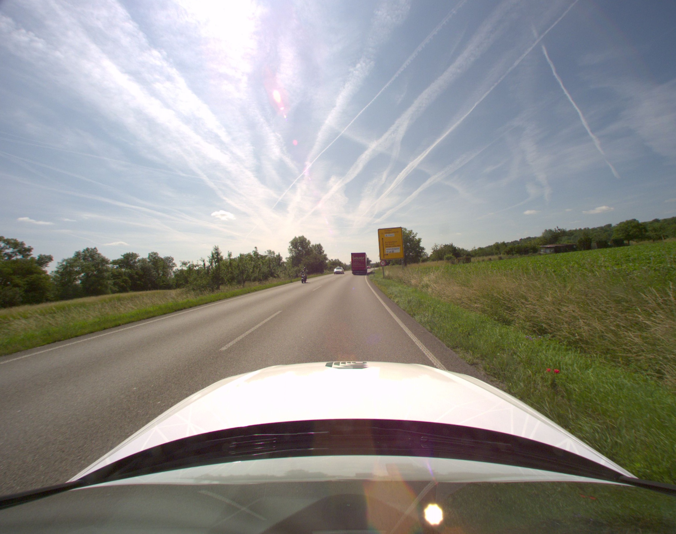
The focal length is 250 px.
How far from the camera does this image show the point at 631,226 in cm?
6235

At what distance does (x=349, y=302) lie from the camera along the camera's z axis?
35.8 ft

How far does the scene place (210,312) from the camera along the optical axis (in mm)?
9159

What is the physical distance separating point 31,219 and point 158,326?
5111 millimetres

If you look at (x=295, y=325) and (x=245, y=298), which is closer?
(x=295, y=325)

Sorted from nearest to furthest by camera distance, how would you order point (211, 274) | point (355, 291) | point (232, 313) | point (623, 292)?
point (623, 292) < point (232, 313) < point (355, 291) < point (211, 274)

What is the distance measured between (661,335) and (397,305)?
6.64 m

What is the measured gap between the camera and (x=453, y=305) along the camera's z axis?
25.5 feet

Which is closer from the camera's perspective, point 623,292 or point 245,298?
point 623,292

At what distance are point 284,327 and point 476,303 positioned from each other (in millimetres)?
5231

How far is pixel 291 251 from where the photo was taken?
70.4 m

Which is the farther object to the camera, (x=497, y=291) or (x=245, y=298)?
(x=245, y=298)

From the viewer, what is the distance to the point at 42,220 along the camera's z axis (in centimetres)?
295

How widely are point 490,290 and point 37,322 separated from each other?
8.33 metres

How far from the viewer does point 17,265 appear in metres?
2.69

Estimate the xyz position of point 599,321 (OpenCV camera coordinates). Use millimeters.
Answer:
(4396, 940, 4333)

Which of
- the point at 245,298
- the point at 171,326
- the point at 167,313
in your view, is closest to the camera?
the point at 171,326

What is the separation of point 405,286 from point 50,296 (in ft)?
51.7

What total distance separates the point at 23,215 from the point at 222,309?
7.29m

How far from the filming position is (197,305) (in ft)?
36.8

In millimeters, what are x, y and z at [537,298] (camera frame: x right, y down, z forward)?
(4392, 740, 5699)

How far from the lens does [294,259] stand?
2660 inches

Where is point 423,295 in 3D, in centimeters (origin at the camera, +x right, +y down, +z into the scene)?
(358, 131, 1114)
